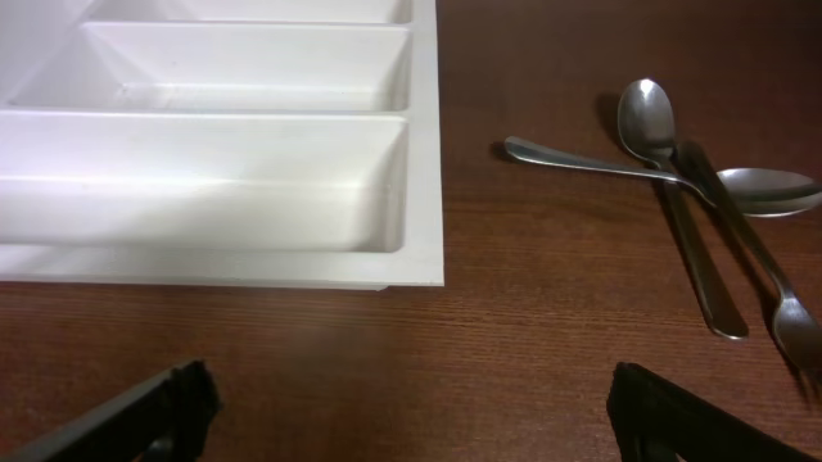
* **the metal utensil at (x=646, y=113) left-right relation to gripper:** right
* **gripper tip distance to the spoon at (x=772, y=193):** 30.0cm
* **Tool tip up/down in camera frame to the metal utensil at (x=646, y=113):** up
